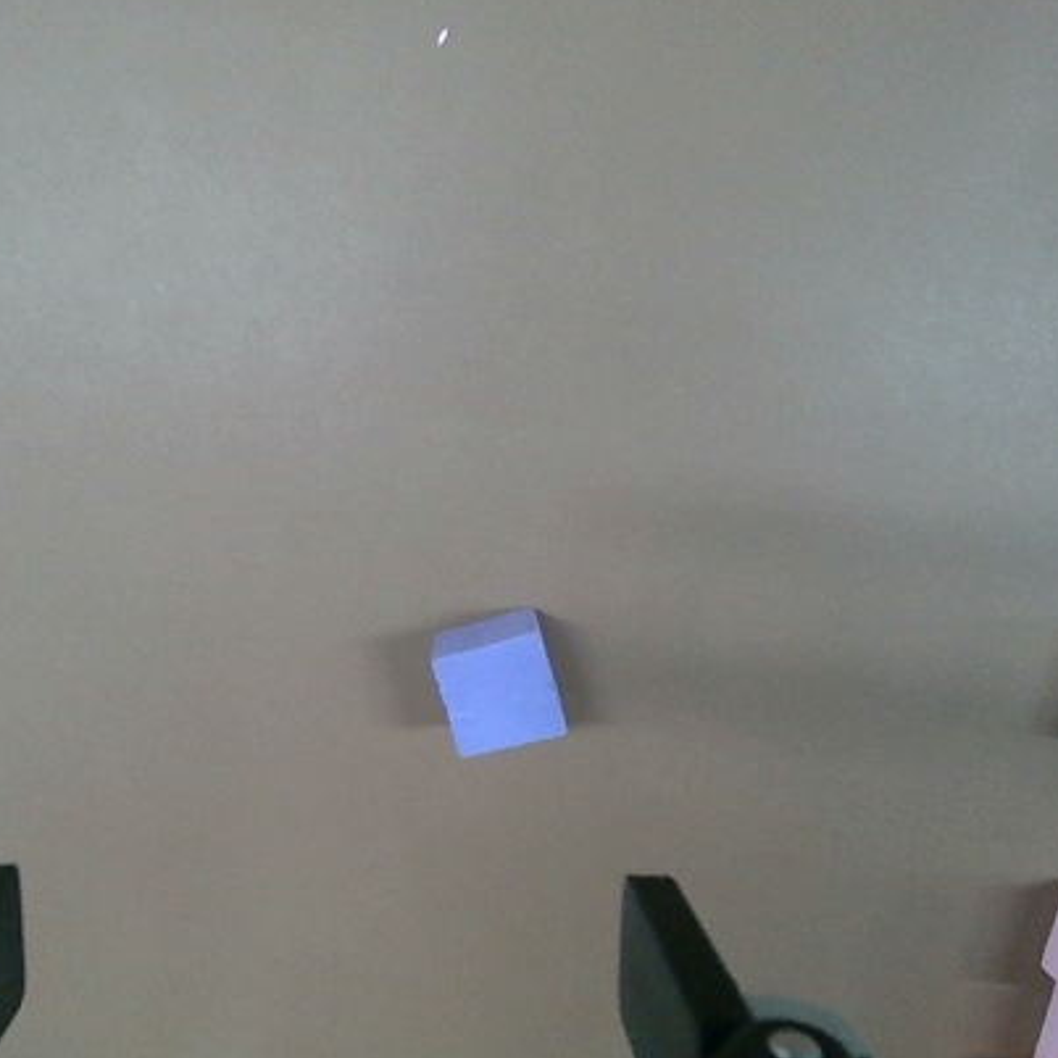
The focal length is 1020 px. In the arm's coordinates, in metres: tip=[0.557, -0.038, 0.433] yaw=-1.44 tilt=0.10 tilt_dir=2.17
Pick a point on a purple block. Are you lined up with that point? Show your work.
Purple block: at (493, 669)
Spot straight below the gripper: (434, 550)
Gap right in the image ≈ 0.034 m
Gap up in the image ≈ -0.057 m
Image right, in the arm's axes = (cos(yaw), sin(yaw)) = (cos(-1.44), sin(-1.44)) = (0.130, -0.991)
Image up, in the arm's axes = (-sin(yaw), cos(yaw)) = (0.991, 0.130)
Move = gap right * image right + gap up * image up = 0.034 * (0.130, -0.991) + (-0.057) * (0.991, 0.130) = (-0.052, -0.041) m
Target = tip + move = (0.557, -0.038) + (-0.052, -0.041) = (0.505, -0.079) m
Length of the move = sqrt((-0.052)^2 + (-0.041)^2) = 0.066 m
Lined up (within 0.02 m)? 0.066 >= 0.02, so no
